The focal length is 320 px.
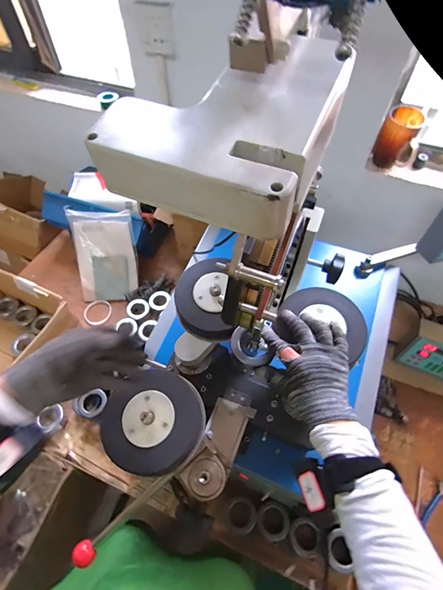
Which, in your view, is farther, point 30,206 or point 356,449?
point 30,206

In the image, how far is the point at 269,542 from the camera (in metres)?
0.656

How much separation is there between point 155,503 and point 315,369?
543mm

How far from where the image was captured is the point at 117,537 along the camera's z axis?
27.18 inches

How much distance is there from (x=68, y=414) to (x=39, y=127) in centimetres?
125.9

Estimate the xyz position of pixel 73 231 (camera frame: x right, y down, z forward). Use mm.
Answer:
(-454, -196, 968)

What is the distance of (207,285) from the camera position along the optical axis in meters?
0.511

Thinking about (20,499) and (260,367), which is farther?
(20,499)

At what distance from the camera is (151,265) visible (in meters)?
1.069

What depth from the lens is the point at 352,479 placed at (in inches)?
12.89

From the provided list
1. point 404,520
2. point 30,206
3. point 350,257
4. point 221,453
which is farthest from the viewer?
point 30,206

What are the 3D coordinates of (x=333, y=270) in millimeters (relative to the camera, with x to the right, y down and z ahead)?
(228, -51, 644)

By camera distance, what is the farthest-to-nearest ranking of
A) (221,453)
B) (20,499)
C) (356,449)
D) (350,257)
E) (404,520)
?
(20,499)
(350,257)
(221,453)
(356,449)
(404,520)

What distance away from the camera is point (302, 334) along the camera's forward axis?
428 mm

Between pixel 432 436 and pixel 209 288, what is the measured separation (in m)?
0.720

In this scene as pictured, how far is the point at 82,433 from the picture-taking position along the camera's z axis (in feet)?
2.635

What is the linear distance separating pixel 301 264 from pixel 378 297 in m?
0.233

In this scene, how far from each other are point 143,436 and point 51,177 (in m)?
1.666

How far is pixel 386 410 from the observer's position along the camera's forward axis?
815 mm

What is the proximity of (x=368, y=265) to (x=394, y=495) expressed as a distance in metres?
0.526

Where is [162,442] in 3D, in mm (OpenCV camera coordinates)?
(-77, 193, 412)

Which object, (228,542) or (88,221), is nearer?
(228,542)

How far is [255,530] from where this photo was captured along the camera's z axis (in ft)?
2.194
